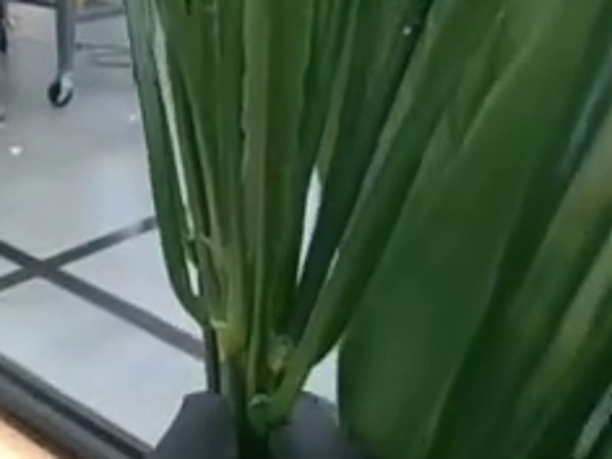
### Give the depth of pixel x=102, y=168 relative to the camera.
3.02 metres

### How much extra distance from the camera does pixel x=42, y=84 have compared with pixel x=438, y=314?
3.83 metres

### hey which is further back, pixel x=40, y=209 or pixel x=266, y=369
pixel x=40, y=209

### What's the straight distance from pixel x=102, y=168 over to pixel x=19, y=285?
0.91 metres

